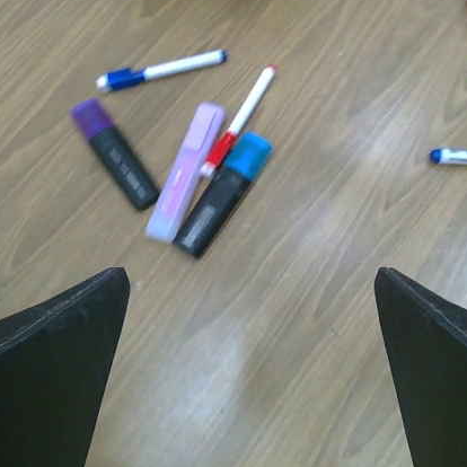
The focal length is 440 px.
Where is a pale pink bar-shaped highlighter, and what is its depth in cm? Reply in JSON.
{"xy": [172, 205], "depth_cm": 33.6}
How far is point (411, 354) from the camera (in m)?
0.12
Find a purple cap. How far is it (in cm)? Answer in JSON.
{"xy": [91, 119], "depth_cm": 35.9}
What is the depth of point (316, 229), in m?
0.34
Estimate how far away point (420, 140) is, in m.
0.35
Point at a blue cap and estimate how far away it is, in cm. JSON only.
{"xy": [249, 155], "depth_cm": 34.2}
